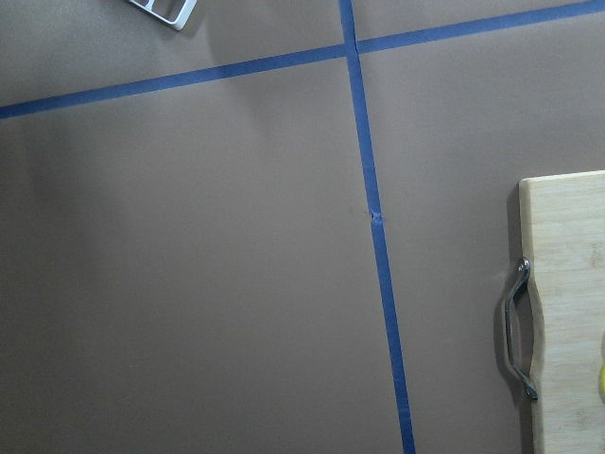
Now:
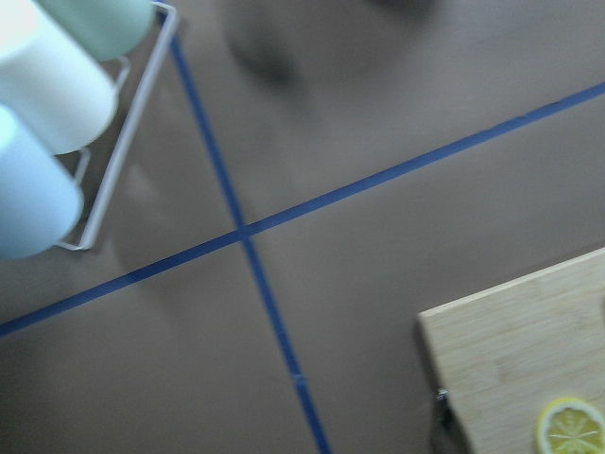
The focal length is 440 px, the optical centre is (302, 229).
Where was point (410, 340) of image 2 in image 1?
[503, 205]
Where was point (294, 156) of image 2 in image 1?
out of view
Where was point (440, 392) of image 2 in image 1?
[525, 261]
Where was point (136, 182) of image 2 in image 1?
out of view
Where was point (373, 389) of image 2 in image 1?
[450, 247]
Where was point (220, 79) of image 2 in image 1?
out of view
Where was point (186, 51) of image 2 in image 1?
out of view
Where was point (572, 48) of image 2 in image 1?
out of view
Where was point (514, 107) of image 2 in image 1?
out of view
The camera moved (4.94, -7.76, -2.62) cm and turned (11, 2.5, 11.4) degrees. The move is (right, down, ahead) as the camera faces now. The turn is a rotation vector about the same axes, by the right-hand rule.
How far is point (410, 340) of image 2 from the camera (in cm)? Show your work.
Match in image 1: (503, 205)
Lens distortion: small
Corrected for the turn = (503, 205) rotated by (-11, -2.5, -11.4) degrees = (480, 252)
Shift in y = 252 - 340 = -88 px
Pixels from centre = 252 - 229 = 23 px
Depth = (focal length × move down - pixels from centre × move ahead) / shift = (440 × (-7.76) - 23 × (-2.62)) / (-88) = (-3414.4 - (-60.26)) / (-88) = -3354.14 / (-88) = 38.1 cm
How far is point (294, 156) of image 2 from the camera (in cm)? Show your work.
Match in image 1: out of view, so can't triangulate
Depth by eye ≈ 39.6 cm
